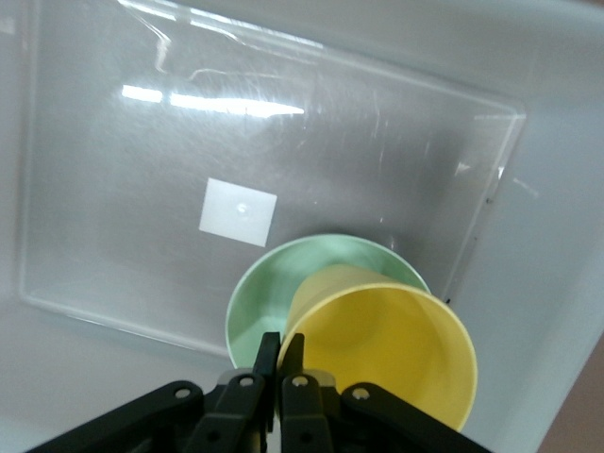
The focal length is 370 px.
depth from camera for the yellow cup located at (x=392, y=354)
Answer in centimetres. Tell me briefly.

It's 20.1 cm away.

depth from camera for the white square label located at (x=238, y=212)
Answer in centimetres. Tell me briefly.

It's 24.0 cm away.

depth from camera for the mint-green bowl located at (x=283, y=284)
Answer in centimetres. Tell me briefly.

It's 22.5 cm away.

